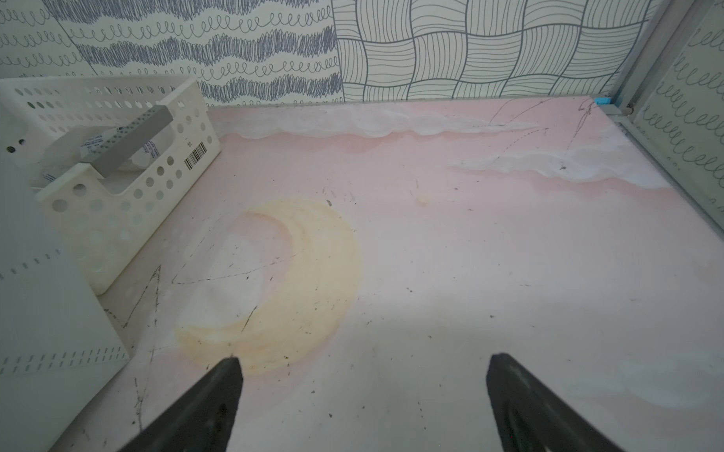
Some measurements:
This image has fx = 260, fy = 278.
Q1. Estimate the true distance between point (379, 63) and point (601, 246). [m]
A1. 0.329 metres.

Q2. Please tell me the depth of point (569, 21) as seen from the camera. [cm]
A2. 31.7 centimetres.

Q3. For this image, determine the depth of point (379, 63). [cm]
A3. 37.3 centimetres.

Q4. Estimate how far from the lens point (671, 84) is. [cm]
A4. 31.5 centimetres.

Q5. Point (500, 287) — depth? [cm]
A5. 19.1 centimetres.

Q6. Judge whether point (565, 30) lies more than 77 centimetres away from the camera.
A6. No.

